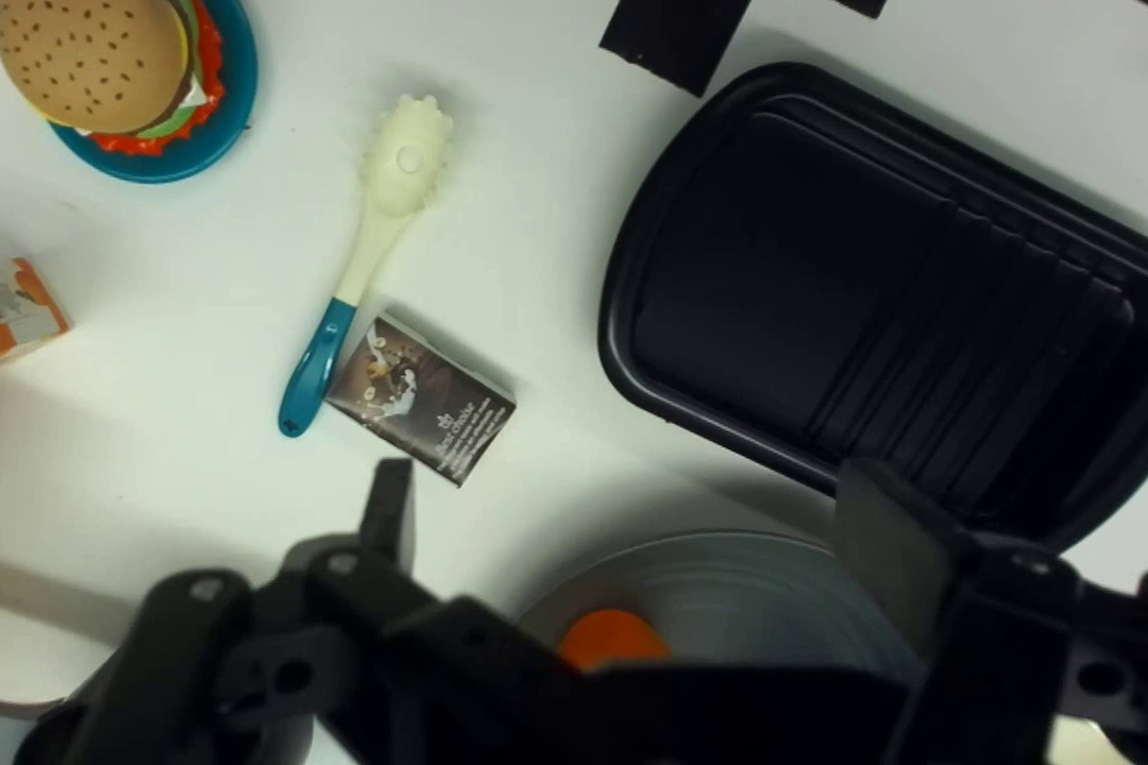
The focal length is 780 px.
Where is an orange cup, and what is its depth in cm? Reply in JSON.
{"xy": [612, 636], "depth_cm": 35.8}
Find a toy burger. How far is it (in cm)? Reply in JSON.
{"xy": [97, 64], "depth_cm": 27.2}
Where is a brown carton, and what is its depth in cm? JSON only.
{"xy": [424, 397], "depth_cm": 34.9}
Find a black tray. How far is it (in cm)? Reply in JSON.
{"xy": [829, 265], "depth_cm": 34.1}
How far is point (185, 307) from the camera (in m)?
0.361
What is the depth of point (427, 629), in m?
0.093
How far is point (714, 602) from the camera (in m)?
0.386
